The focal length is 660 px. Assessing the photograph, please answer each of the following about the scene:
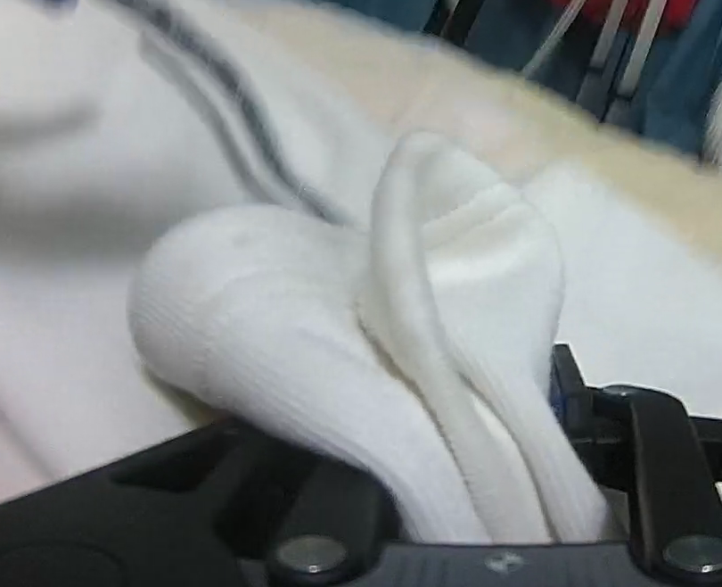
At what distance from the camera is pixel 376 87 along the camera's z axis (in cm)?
36.7

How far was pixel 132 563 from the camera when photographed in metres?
0.057

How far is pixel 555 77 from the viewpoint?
132.0 cm

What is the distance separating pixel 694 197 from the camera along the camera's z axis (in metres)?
0.369

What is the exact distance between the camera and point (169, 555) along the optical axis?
0.059m

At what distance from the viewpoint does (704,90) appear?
3.907 feet

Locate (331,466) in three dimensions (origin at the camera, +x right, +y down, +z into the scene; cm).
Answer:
(-0.4, 2.0, 7.6)

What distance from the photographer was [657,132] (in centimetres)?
121.2

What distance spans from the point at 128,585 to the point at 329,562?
0.019 metres

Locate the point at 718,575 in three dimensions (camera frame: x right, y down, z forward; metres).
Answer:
(0.030, 0.027, 0.049)

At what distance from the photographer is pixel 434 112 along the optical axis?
0.363 m

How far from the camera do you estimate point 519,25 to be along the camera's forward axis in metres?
1.358

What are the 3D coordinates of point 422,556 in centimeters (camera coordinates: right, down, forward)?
(0.5, 2.5, 6.0)
